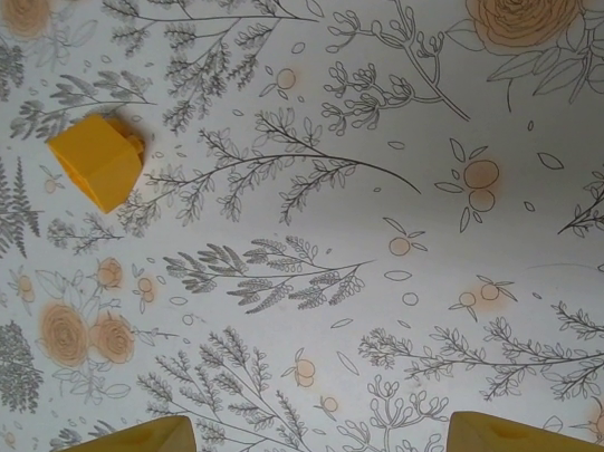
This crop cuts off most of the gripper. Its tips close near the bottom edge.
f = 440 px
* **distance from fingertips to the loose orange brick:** 0.177 metres.
